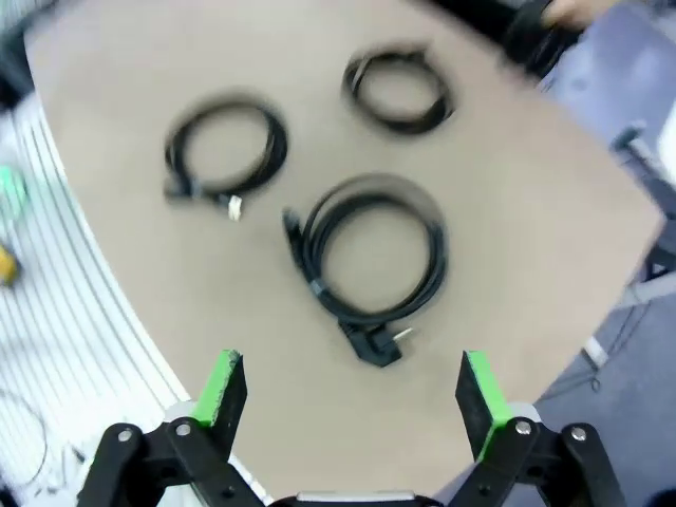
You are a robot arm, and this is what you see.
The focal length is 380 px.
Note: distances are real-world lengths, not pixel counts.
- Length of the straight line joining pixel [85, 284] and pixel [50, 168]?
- 30.3 cm
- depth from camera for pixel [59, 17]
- 56.6 cm
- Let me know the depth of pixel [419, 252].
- 38.9 cm
